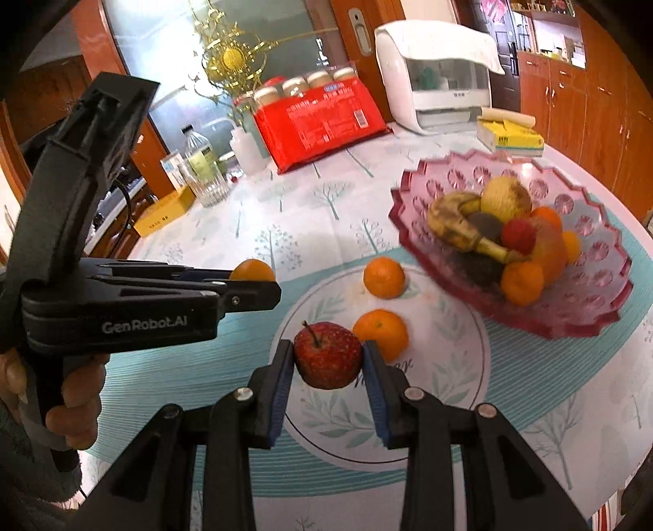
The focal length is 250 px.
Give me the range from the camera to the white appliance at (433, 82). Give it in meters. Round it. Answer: About 0.39 meters from the camera.
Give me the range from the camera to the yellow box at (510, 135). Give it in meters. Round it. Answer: About 0.33 meters from the camera.
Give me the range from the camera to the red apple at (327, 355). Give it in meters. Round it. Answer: About 0.11 meters from the camera.
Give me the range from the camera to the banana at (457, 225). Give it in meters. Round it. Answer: About 0.18 meters from the camera.
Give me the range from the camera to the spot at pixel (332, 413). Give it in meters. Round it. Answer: About 0.19 meters from the camera.
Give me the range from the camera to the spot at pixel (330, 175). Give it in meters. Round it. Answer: About 0.45 meters from the camera.
